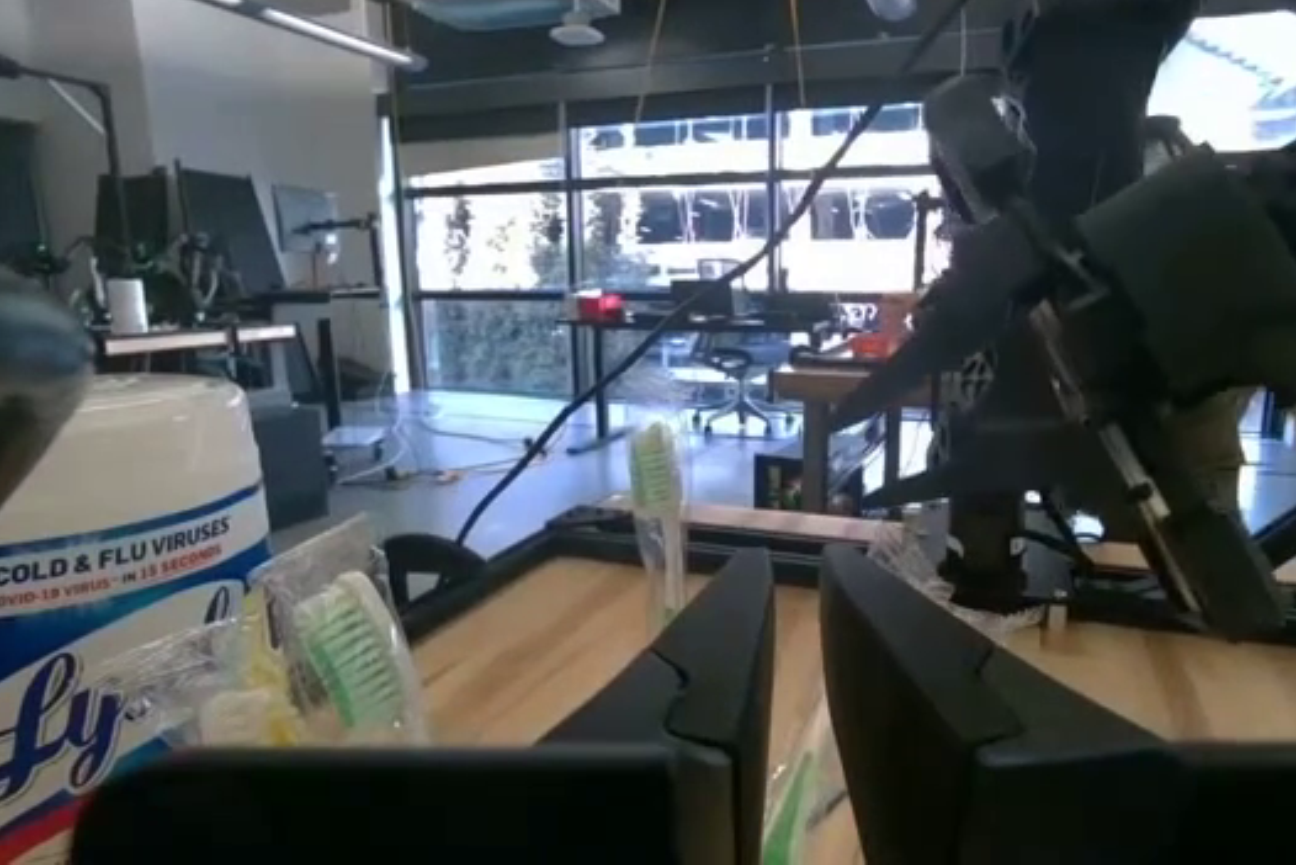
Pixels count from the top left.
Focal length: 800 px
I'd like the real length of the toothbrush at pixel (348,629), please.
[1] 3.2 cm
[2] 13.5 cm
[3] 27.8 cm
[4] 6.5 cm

[1] 3.2 cm

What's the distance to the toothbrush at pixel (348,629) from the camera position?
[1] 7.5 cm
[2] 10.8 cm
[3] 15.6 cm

[3] 15.6 cm

